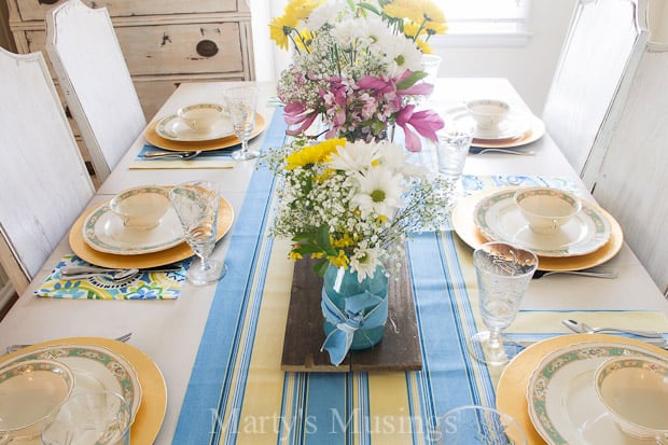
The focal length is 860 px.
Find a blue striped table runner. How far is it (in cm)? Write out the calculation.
Location: (325, 400)
Edges: (199, 351), (484, 367)
Apparent span = √((484 − 199)² + (367 − 351)²) = 285 px
True span ≈ 45.4 cm
Depth = focal length × true span ÷ apparent span = 860 × 45.4 ÷ 285 = 137.0 cm
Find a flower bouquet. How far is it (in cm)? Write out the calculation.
Location: (353, 225)
Edges: (345, 139), (360, 348)
Apparent span = √((360 − 345)² + (348 − 139)²) = 210 px
True span ≈ 30.5 cm
Depth = focal length × true span ÷ apparent span = 860 × 30.5 ÷ 210 = 124.9 cm
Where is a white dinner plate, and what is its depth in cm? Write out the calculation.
Location: (542, 245)
Edges: (473, 216), (608, 239)
Apparent span = √((608 − 473)² + (239 − 216)²) = 137 px
True span ≈ 26.0 cm
Depth = focal length × true span ÷ apparent span = 860 × 26.0 ÷ 137 = 163.2 cm
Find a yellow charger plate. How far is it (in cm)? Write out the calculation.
Location: (544, 262)
Edges: (454, 217), (615, 253)
Apparent span = √((615 − 454)² + (253 − 217)²) = 165 px
True span ≈ 31.3 cm
Depth = focal length × true span ÷ apparent span = 860 × 31.3 ÷ 165 = 163.1 cm
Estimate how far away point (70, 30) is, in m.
2.115
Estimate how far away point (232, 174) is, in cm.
191.4
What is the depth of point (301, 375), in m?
1.364
